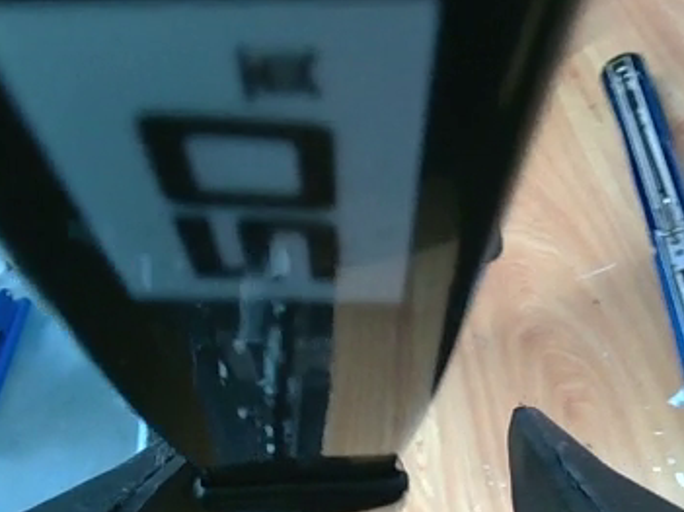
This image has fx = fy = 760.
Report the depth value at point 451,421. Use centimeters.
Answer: 43.0 centimeters.
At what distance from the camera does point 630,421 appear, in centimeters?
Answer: 36.1 centimeters.
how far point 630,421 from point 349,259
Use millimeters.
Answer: 340 millimeters.
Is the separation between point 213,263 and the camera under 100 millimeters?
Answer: Yes.
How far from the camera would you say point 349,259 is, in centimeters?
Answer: 6.2 centimeters.
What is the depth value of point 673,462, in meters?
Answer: 0.336 meters.
